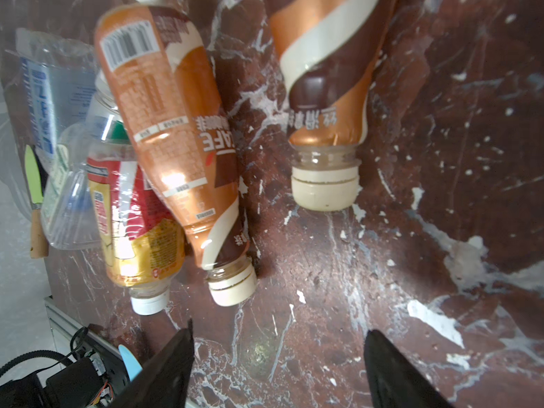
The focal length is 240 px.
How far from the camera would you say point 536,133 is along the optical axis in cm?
8.7

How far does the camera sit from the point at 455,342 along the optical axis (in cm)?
11.2

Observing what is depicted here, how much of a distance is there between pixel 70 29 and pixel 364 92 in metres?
0.360

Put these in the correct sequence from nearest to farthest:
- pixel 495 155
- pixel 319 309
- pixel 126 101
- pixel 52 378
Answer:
pixel 495 155
pixel 126 101
pixel 319 309
pixel 52 378

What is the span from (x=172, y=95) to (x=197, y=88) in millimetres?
14

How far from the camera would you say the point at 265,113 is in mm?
152

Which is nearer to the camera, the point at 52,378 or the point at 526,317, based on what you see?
the point at 526,317

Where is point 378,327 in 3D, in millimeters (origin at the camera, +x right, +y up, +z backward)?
(60, -65, -132)

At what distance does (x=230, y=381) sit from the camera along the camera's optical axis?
0.217 meters

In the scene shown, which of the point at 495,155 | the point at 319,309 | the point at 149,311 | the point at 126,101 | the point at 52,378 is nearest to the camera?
the point at 495,155

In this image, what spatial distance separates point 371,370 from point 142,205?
0.159 metres

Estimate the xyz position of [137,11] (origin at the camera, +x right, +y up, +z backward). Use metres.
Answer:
(-0.065, 0.088, -0.117)

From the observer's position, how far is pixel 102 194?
16.3 centimetres

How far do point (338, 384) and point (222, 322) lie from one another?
0.346 ft

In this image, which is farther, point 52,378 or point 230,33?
point 52,378

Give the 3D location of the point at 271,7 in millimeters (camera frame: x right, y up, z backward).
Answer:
(0, 68, -88)

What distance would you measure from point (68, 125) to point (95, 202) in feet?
0.360

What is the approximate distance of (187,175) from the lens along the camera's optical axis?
5.13 inches

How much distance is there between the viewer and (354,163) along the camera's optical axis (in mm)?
107

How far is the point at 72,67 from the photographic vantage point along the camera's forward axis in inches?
8.39

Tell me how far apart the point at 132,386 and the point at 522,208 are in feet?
0.486

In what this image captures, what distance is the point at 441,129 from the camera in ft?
0.337

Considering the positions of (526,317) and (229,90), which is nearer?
(526,317)
